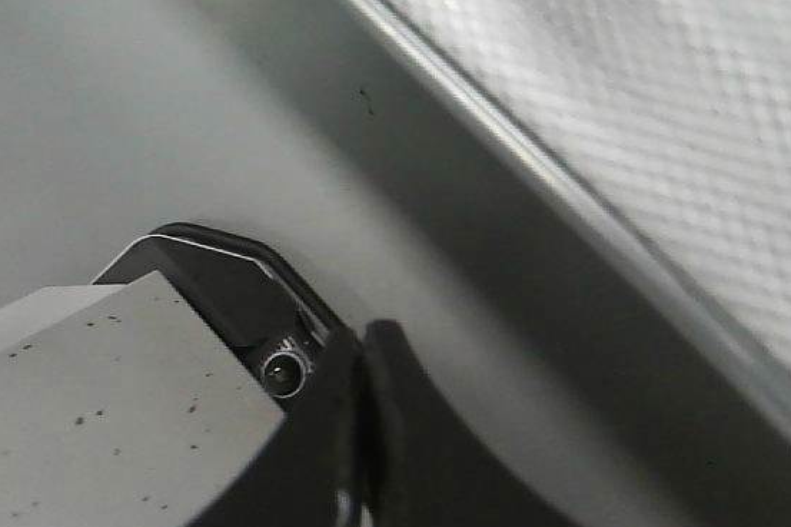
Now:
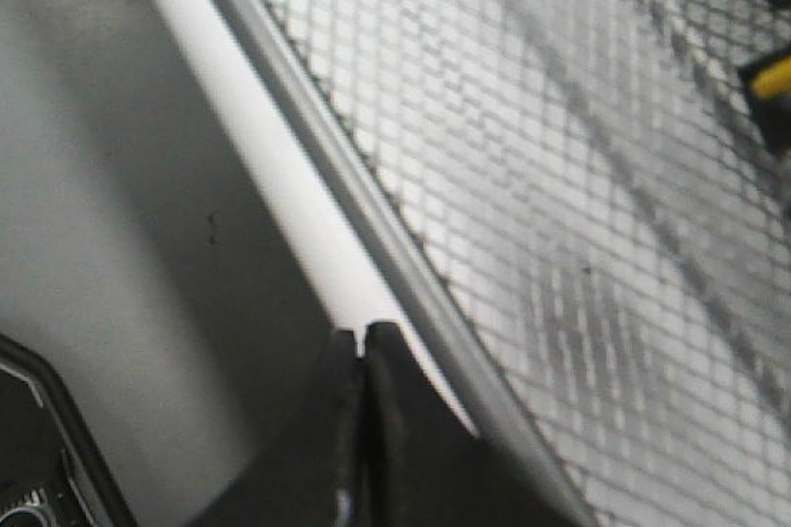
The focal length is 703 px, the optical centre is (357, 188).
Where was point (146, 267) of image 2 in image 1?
[319, 149]
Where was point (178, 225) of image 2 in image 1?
[334, 106]
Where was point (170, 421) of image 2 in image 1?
[379, 270]
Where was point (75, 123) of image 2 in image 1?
[223, 45]
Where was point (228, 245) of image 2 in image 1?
[382, 110]
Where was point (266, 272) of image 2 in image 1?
[423, 124]
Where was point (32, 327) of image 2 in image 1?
[245, 222]
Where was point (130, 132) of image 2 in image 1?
[269, 37]
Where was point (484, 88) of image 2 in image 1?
out of view
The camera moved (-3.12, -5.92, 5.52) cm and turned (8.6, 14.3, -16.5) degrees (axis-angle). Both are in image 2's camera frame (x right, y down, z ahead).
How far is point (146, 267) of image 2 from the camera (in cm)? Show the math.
In image 1: (319, 149)
Lens distortion: small
Without the rotation = (319, 149) rotated by (-8.6, -14.3, 16.5) degrees = (137, 219)
Disparity in y = 219 - 267 = -48 px
Pixels from centre = 219 - 188 = 31 px
Depth = (focal length * move down - pixels from centre * move ahead) / disparity = (703 * (-5.92) - 31 * 5.52) / (-48) = (-4161.76 - 171.12) / (-48) = -4332.88 / (-48) = 90.3 cm
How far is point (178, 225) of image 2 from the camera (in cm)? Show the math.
In image 1: (334, 106)
Lens distortion: small
Without the rotation = (334, 106) rotated by (-8.6, -14.3, 16.5) degrees = (166, 181)
Disparity in y = 181 - 225 = -44 px
Pixels from centre = 181 - 188 = -7 px
Depth = (focal length * move down - pixels from centre * move ahead) / disparity = (703 * (-5.92) - (-7) * 5.52) / (-44) = (-4161.76 - (-38.64)) / (-44) = -4123.12 / (-44) = 93.7 cm
